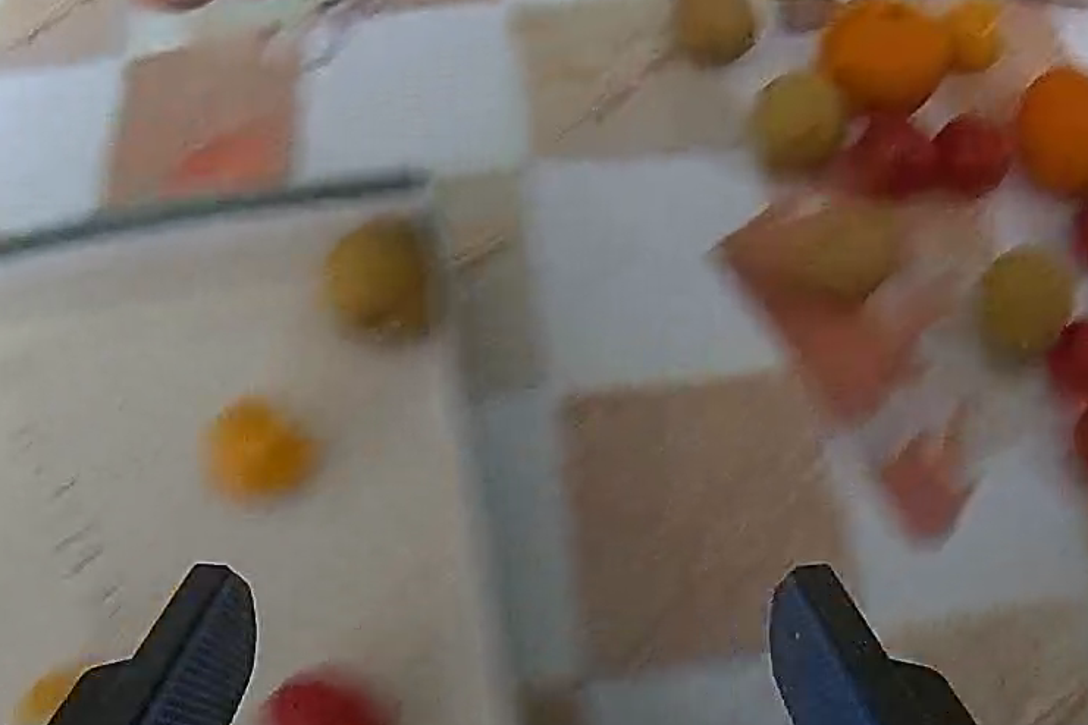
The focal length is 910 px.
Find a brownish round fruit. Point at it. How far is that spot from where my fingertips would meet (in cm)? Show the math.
Where the fingertips would meet: pixel (509, 576), depth ~ 13.1 cm
Brownish round fruit: pixel (375, 275), depth ~ 19.9 cm
Ahead = object depth - fingertip depth = 19.9 - 13.1 = 6.8 cm
Right of the fingertips ~ -3.0 cm
Down from the fingertips ~ -4.9 cm
Total distance = sqrt(ahead**2 + right**2 + down**2) = sqrt(6.8**2 + (-3.0)**2 + (-4.9)**2) = 8.9 cm
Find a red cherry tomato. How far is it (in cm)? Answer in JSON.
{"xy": [971, 143], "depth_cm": 21.9}
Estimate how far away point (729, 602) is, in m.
0.187
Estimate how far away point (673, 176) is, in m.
0.238
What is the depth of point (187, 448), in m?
0.202
